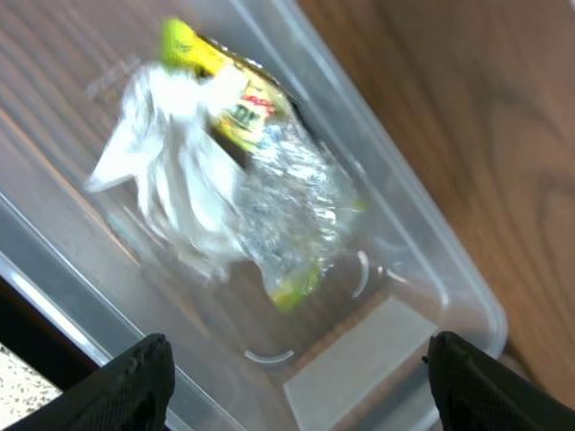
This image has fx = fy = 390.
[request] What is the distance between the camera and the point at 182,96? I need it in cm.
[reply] 22.7 cm
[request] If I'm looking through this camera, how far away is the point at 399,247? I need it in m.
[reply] 0.270 m
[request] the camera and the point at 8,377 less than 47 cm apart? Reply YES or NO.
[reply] YES
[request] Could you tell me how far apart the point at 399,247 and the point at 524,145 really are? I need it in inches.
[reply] 4.8 in
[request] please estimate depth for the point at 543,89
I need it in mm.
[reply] 280 mm
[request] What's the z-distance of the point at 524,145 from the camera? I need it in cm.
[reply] 28.2 cm
